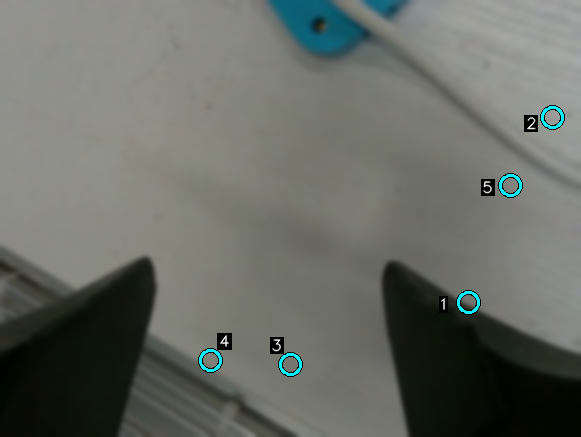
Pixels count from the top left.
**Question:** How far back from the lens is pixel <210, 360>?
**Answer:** approximately 0.255 m

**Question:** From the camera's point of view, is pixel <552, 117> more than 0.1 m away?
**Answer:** yes

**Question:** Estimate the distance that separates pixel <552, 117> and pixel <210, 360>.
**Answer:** approximately 0.201 m

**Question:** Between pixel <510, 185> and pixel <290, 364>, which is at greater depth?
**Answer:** pixel <290, 364>

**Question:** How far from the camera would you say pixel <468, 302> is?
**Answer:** approximately 0.199 m

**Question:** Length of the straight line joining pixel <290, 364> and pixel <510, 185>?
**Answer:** approximately 0.134 m

